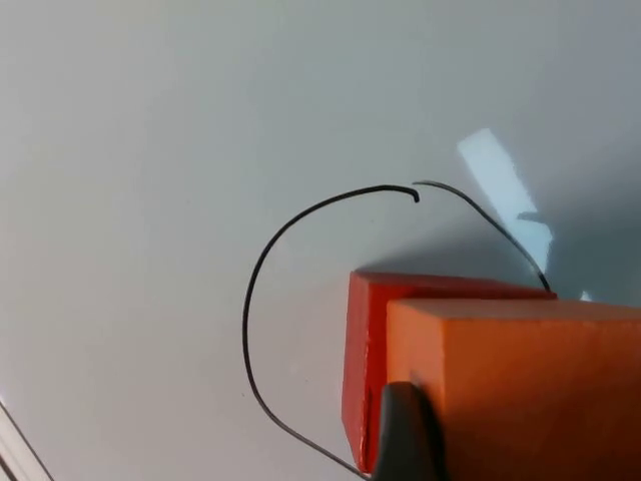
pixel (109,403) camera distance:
21 cm
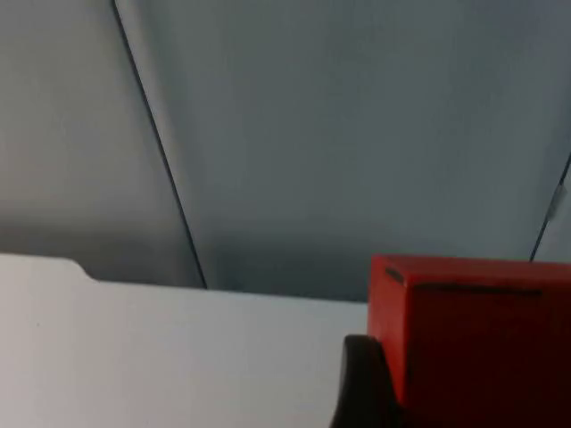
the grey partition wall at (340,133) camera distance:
54 cm
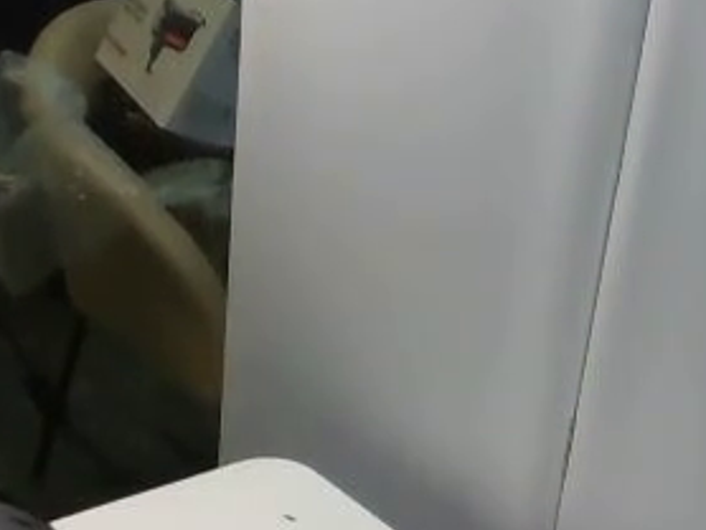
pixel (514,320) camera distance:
104 cm
